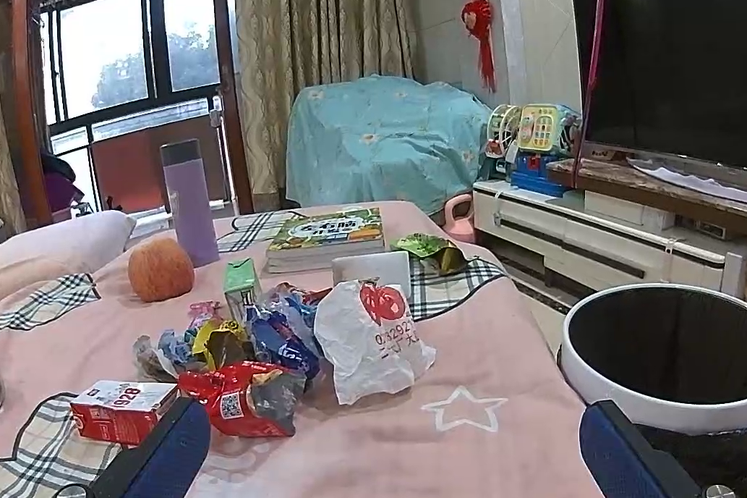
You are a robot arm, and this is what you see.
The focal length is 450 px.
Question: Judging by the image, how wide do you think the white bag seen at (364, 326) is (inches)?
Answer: 2.9 in

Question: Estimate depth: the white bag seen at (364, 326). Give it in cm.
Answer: 31.5 cm

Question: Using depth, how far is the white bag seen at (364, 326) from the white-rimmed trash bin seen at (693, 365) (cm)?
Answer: 33.4 cm

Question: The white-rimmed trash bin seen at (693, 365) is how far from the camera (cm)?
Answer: 37.0 cm

